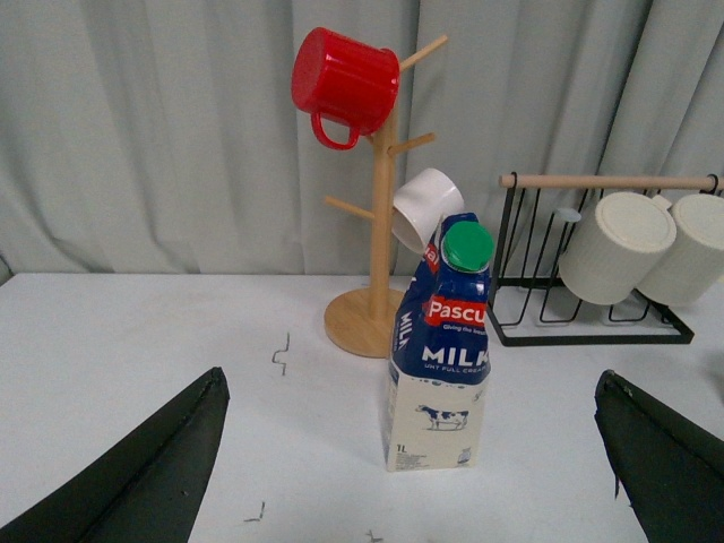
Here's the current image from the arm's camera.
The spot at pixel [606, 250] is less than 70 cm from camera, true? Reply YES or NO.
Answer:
YES
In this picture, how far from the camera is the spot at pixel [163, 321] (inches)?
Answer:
21.2 in
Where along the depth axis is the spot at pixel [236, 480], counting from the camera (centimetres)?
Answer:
36.3 cm
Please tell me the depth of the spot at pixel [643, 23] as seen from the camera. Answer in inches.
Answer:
18.2 in
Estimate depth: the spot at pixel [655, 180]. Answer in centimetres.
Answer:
49.1 cm
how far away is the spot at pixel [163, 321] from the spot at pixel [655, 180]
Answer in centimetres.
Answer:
58.4 cm
